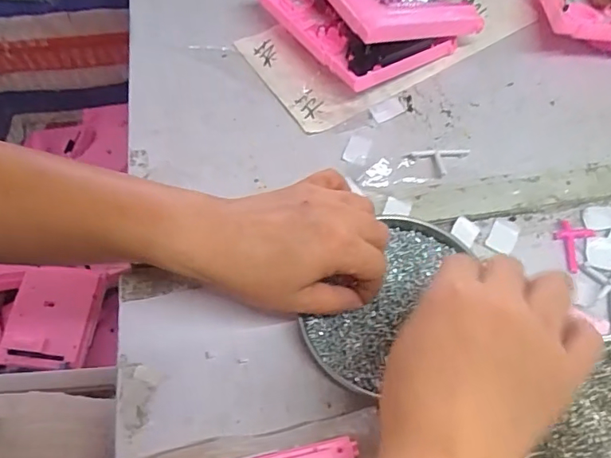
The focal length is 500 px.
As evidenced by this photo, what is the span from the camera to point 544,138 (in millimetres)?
434

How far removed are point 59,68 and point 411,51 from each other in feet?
3.21

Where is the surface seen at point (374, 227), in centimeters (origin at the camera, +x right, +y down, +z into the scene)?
(4.5, -0.1, 33.5)

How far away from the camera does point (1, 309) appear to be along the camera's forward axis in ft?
2.72

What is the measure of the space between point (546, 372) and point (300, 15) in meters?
0.39

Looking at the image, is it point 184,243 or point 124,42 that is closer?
point 184,243

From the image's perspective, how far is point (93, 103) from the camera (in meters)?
1.25

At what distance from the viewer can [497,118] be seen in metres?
0.45

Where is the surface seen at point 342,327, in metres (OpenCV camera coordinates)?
(0.026, 0.071, 0.358)

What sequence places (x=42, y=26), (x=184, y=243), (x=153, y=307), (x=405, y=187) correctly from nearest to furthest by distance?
1. (x=184, y=243)
2. (x=153, y=307)
3. (x=405, y=187)
4. (x=42, y=26)

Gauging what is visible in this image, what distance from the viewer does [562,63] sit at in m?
0.48

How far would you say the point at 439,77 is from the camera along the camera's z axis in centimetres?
47.8

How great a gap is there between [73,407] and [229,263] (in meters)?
0.26

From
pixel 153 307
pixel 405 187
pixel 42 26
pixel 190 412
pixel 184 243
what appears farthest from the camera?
pixel 42 26

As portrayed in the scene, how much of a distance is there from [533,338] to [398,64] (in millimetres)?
289

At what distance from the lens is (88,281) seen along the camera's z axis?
0.78m

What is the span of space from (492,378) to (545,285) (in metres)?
0.07

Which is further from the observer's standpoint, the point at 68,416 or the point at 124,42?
the point at 124,42

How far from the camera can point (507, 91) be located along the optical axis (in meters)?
0.47

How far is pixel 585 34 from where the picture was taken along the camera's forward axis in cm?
45.4

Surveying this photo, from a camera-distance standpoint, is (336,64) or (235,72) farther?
(235,72)

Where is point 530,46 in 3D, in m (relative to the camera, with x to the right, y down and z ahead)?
(0.219, -0.178, 0.496)

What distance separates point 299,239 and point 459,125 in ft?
0.76
